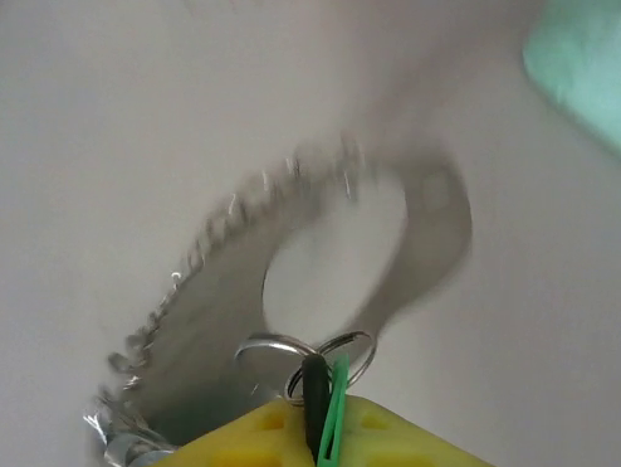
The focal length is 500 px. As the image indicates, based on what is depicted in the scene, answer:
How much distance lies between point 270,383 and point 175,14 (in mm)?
239

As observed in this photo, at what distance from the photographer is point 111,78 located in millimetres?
292

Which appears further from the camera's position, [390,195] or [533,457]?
[390,195]

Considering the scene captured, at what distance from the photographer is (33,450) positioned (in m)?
0.198

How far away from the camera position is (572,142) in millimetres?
264

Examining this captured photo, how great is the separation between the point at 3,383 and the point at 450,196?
22.3 cm

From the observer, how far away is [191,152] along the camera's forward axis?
0.872 feet

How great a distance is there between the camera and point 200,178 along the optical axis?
10.17 inches

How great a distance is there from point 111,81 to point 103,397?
181 mm

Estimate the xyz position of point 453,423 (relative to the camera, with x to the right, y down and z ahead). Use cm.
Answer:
(5.9, 7.8, 20.0)

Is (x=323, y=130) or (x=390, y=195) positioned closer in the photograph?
(x=390, y=195)

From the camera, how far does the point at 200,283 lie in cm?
23.3

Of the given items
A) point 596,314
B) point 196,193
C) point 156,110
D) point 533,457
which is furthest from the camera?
point 156,110

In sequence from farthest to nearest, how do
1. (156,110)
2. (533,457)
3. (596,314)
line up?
(156,110) → (596,314) → (533,457)

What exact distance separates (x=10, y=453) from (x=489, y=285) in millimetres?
217

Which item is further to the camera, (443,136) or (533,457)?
(443,136)

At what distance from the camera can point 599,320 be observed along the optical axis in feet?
0.716

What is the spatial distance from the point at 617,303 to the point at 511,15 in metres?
0.191

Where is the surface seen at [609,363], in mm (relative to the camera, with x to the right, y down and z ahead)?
(130, 56, 210)

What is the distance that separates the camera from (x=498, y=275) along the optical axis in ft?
0.754

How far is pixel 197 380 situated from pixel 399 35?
9.05 inches

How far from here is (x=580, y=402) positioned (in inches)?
7.96

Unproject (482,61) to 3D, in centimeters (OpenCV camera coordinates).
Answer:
(10.2, -10.2, 29.3)
